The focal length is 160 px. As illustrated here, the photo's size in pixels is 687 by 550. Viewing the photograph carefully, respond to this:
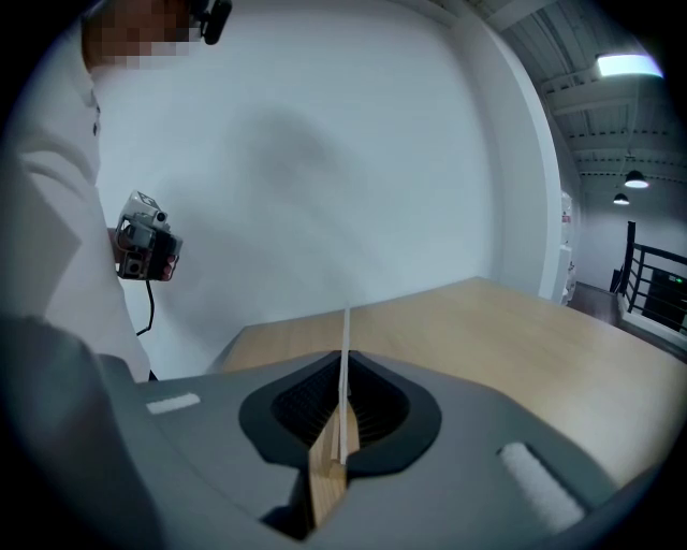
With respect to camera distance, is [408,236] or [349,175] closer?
[349,175]

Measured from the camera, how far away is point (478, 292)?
1.651ft

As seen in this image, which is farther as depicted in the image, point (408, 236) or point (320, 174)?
point (408, 236)

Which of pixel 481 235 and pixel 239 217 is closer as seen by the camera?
pixel 239 217

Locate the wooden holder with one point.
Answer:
(324, 480)

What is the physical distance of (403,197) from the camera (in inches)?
19.29

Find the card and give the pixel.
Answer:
(346, 355)

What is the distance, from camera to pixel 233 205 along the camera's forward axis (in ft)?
1.26

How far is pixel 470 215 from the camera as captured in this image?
22.54 inches

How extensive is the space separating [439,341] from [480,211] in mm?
644

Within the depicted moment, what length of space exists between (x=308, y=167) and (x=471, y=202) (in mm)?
669

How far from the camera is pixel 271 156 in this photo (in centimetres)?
37.6

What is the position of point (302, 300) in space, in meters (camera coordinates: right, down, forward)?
(-0.131, 0.086, 0.493)

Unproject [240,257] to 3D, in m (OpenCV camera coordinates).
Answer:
(-0.299, -0.044, 0.422)

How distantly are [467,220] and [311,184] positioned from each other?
0.63 metres

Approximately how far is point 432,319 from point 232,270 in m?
0.59

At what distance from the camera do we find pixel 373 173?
45.1cm

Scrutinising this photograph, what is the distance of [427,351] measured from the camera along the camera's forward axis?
305 mm

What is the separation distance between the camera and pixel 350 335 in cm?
39.5
